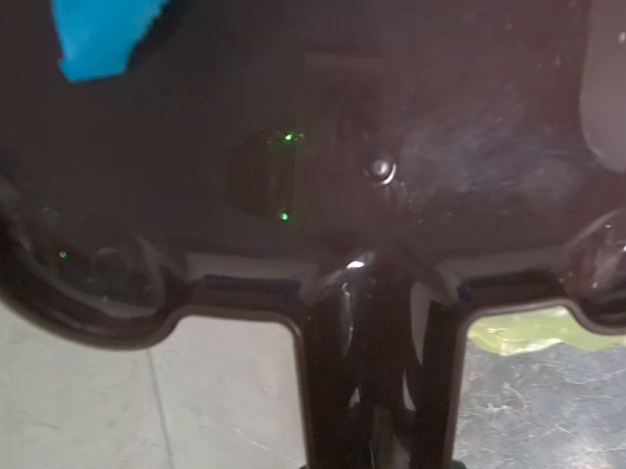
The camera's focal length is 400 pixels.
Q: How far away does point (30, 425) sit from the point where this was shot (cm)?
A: Approx. 28.4 cm
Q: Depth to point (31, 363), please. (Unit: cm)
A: Approx. 29.4 cm
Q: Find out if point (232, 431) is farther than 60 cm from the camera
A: No
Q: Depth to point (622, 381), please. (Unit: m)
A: Approx. 0.291 m
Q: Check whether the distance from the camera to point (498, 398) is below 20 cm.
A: No
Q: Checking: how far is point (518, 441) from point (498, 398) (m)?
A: Approx. 0.040 m
